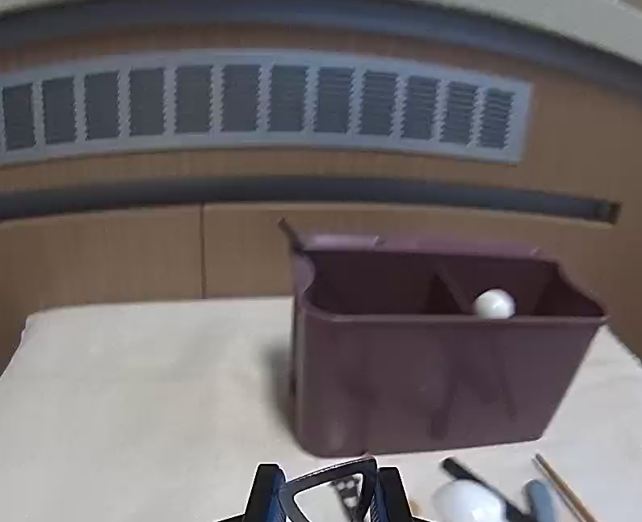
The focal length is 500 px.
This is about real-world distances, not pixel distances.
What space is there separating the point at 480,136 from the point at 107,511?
1.360ft

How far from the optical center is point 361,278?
308 mm

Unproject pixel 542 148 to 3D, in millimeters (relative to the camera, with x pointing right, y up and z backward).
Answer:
(213, 117, -445)

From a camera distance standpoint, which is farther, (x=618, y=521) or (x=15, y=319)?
(x=15, y=319)

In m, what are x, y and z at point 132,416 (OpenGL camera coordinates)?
(-0.125, -0.099, -0.299)

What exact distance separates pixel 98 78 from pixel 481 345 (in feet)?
1.119

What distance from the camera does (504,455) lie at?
0.959 ft

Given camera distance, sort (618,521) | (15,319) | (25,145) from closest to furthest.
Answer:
(618,521) → (25,145) → (15,319)

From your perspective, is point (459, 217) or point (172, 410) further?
point (459, 217)

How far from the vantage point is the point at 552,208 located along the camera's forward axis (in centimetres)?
48.4

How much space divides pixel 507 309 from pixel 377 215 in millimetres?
210

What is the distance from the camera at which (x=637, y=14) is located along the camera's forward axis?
14.59 inches

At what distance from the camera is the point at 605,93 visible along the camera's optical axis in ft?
1.410

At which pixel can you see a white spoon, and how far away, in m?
(493, 303), 0.254 m

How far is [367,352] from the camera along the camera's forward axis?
0.803 ft

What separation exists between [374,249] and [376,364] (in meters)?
0.082

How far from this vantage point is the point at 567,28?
1.224 ft

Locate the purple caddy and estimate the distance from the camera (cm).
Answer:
(429, 384), 26.1 cm

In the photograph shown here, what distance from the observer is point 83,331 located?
1.261ft
